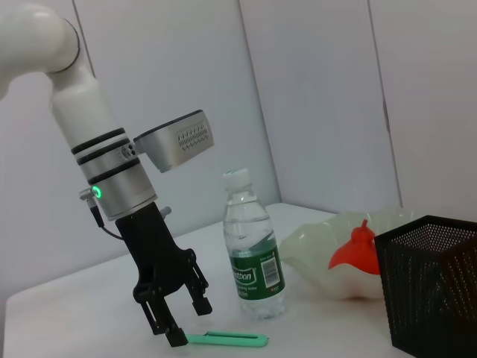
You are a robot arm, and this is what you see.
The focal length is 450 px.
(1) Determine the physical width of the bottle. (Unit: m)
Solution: 0.059 m
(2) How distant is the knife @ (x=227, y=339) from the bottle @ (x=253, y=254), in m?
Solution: 0.096 m
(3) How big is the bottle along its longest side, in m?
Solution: 0.177 m
